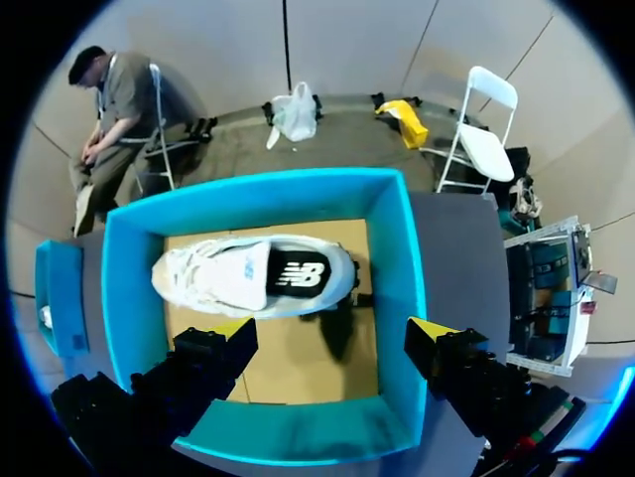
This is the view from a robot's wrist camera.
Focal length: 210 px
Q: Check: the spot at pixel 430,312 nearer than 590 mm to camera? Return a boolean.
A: True
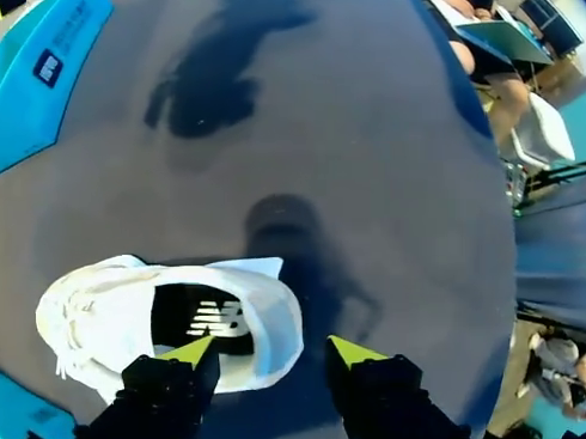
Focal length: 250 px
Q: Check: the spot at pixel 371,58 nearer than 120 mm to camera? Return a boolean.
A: False
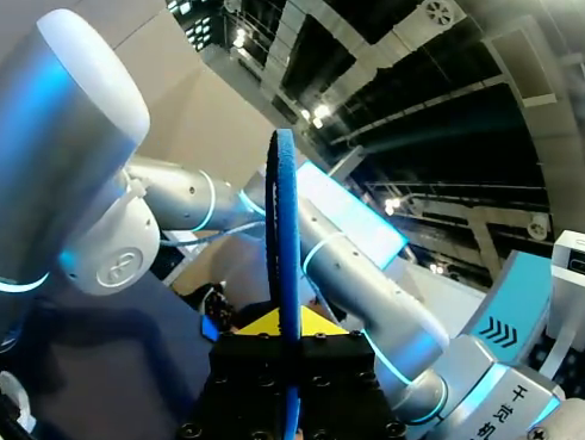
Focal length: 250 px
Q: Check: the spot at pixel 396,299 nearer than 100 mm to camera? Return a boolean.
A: False
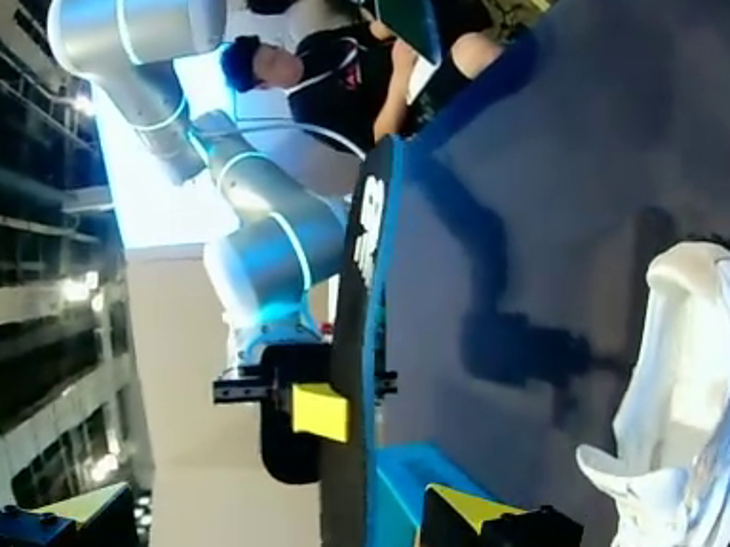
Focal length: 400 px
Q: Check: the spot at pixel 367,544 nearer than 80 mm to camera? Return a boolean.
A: False
